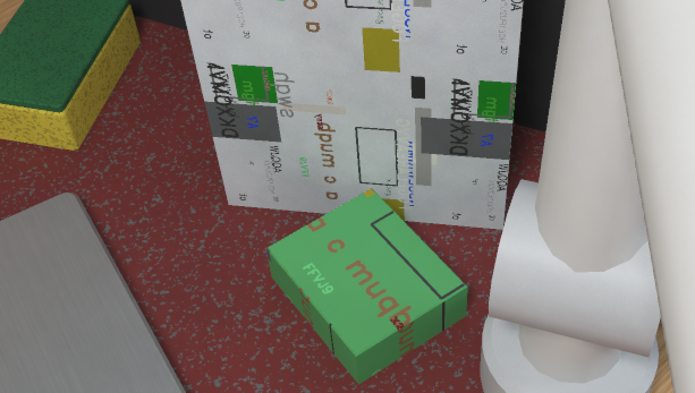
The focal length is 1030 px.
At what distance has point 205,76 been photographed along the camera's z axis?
512mm

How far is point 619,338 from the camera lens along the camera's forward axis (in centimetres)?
41.1

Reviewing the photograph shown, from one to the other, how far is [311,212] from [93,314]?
133mm

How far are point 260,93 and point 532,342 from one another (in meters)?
0.181

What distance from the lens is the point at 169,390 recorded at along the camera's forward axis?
0.499 meters

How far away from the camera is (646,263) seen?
400mm

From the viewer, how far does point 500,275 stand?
0.415 metres

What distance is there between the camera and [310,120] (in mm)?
524

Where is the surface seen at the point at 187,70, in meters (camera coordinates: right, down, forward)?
(-0.104, -0.082, 0.667)

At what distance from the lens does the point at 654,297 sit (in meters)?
0.398

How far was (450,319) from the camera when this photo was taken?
522 mm

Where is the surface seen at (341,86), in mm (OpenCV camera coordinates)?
(-3, -54, 502)

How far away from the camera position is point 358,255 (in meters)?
0.526

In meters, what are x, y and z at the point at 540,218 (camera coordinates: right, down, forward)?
(0.076, 0.009, 0.408)
